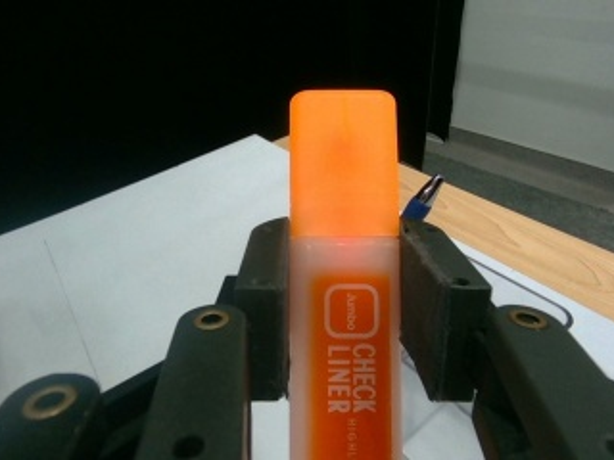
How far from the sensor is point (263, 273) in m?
0.073

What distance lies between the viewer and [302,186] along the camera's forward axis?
0.280 ft

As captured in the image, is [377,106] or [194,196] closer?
[377,106]

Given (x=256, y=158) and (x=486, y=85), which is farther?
(x=486, y=85)

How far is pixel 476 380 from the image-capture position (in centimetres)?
7.1

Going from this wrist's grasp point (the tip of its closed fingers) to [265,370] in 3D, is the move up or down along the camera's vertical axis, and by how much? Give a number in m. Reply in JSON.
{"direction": "down", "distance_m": 0.018}

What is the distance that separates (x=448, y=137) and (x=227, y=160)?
5.033 ft

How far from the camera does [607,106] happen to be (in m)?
1.325

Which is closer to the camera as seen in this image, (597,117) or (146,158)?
(146,158)

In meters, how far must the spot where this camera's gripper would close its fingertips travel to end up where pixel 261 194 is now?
0.365

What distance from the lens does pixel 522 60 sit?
4.799ft

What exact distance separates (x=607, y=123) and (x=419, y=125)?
61.8 centimetres

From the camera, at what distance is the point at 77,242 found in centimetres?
43.4

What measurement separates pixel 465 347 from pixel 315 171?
43 millimetres

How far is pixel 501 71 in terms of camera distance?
5.067ft

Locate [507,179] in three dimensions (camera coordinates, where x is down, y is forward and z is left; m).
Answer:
(-0.193, 1.570, -0.756)

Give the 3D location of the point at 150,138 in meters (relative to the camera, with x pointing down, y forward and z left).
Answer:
(-0.197, 0.897, 0.337)

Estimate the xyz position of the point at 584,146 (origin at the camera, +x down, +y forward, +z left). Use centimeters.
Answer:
(-29.0, 143.7, -96.1)

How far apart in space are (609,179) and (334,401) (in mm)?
1690

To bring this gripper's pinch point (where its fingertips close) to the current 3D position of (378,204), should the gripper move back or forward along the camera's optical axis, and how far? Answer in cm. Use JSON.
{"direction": "back", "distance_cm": 2.7}

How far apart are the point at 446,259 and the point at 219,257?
0.330m

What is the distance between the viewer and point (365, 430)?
0.080 metres

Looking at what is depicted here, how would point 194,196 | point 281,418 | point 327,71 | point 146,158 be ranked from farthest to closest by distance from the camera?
point 327,71 > point 146,158 > point 194,196 > point 281,418

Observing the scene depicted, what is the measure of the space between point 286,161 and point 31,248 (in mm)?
304

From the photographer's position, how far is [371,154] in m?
0.085

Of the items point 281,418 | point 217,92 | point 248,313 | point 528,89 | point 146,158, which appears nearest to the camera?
point 248,313

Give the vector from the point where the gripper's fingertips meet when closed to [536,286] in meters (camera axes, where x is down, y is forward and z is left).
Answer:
(0.037, 0.206, -0.167)
